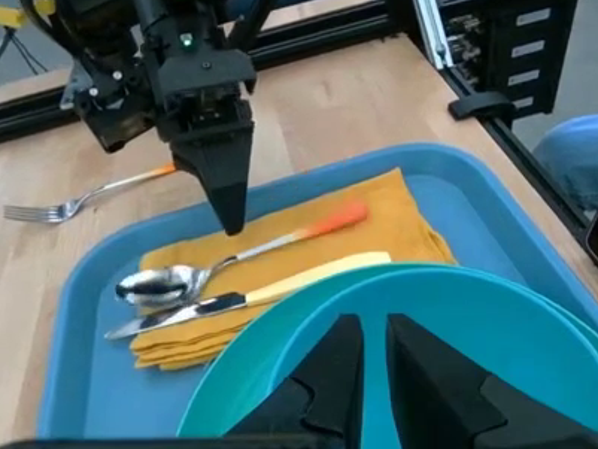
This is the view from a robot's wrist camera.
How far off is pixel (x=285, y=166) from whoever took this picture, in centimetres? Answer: 47.1
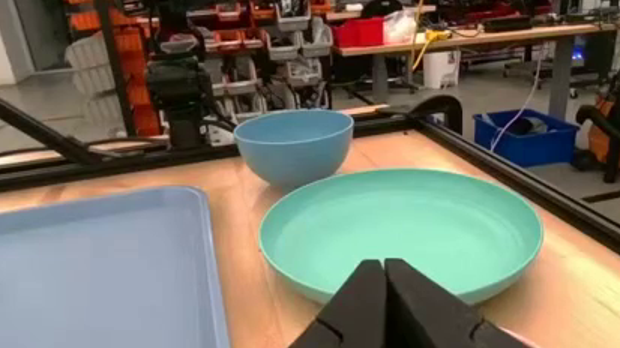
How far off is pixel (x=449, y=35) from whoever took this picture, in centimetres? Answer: 252.2
